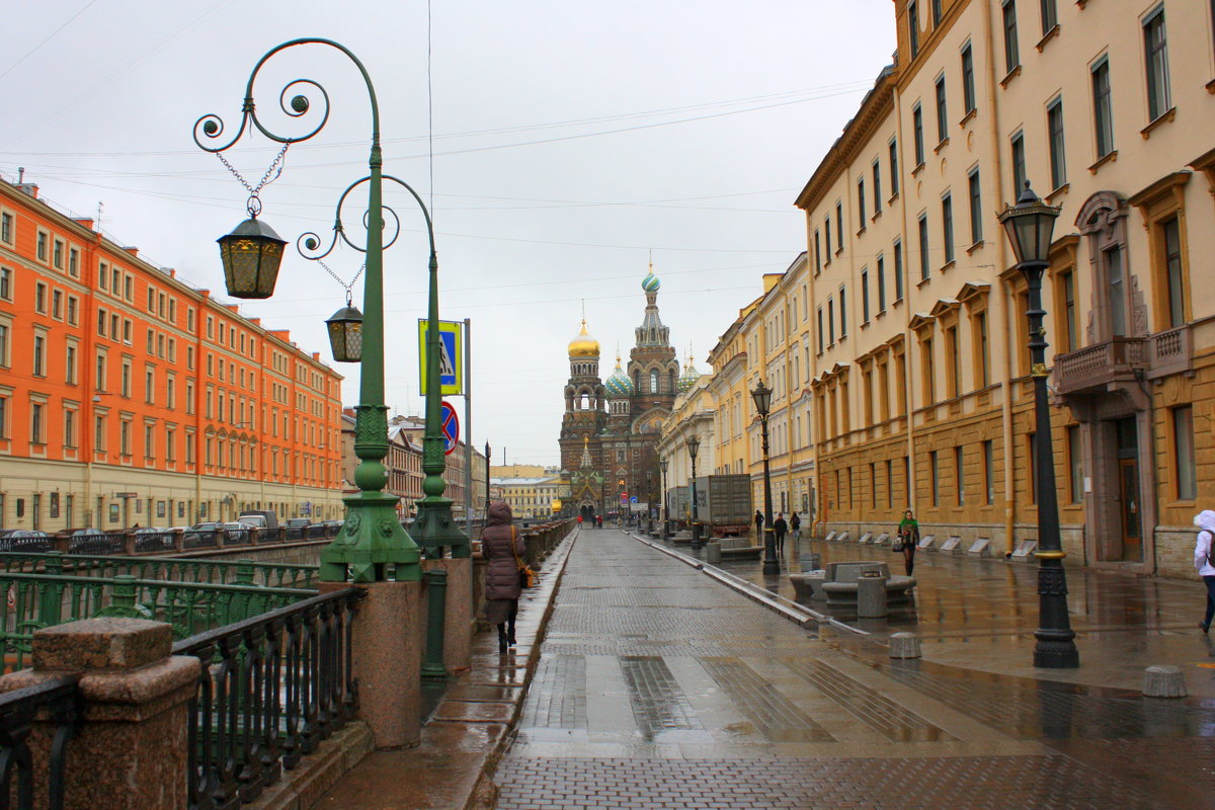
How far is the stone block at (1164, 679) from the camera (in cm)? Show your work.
Edges: (1141, 688), (1186, 688)
True span ≈ 37.6 cm
Apparent span = 1186 - 1141 = 45 px
Focal length ≈ 1060 px
Depth = focal length * true span / apparent span = 1060 * 37.6 / 45 = 885.7 cm
